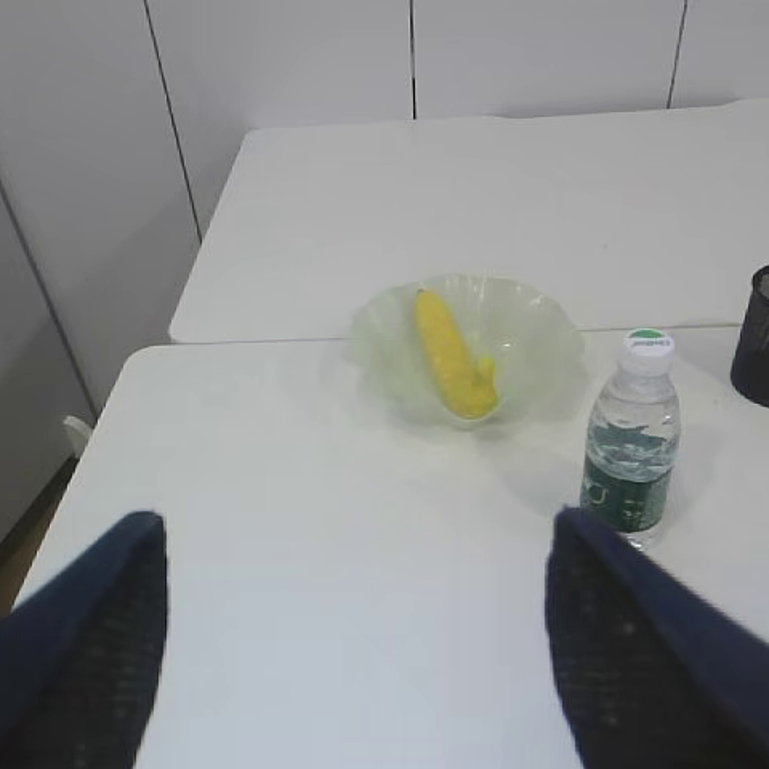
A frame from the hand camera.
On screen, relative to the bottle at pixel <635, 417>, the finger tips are lower.
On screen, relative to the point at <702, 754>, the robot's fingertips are higher.
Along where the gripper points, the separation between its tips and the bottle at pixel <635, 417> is 37.6 cm.
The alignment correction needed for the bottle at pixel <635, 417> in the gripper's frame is 18.9 cm to the right and 15.2 cm down.
